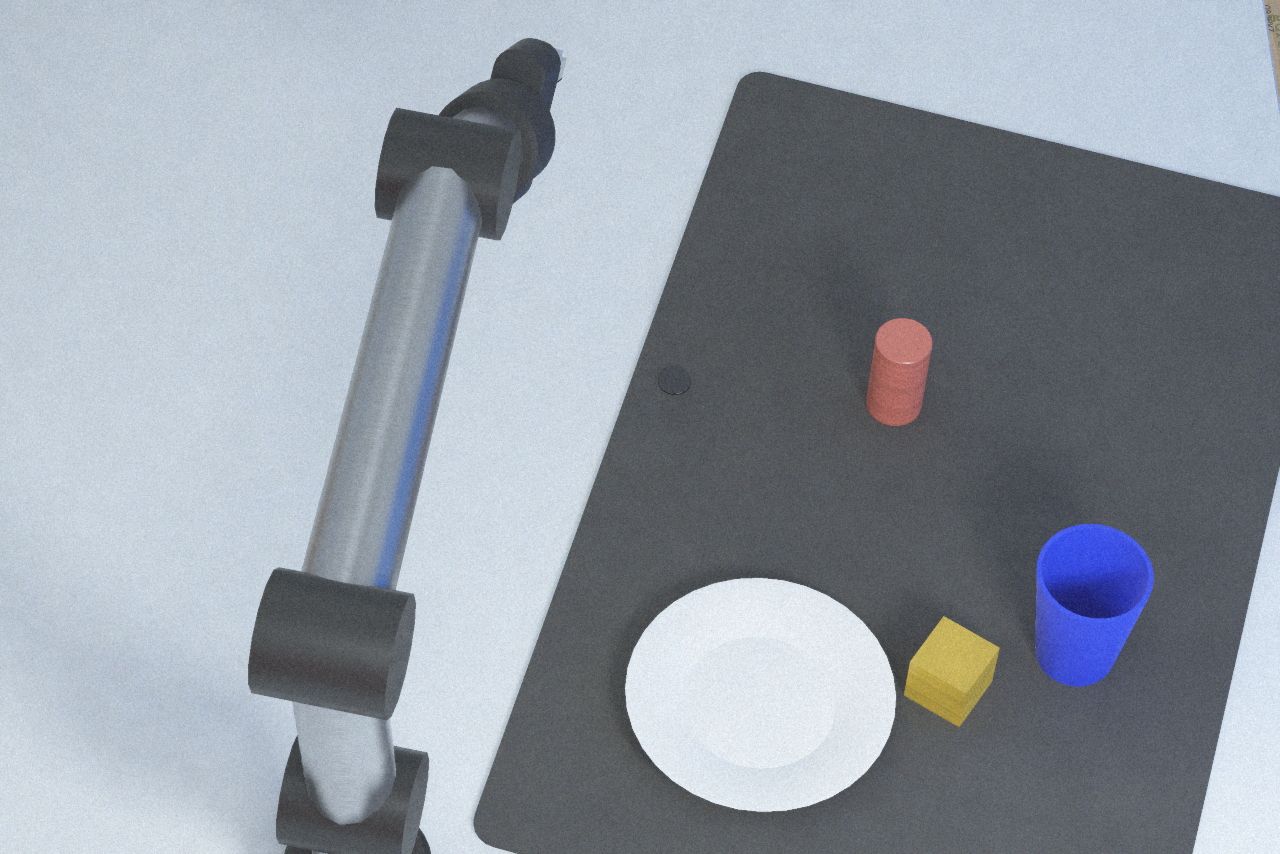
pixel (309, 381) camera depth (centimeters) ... 243
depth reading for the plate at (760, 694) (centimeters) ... 230
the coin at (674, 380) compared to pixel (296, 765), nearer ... pixel (296, 765)
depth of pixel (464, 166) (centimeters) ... 215
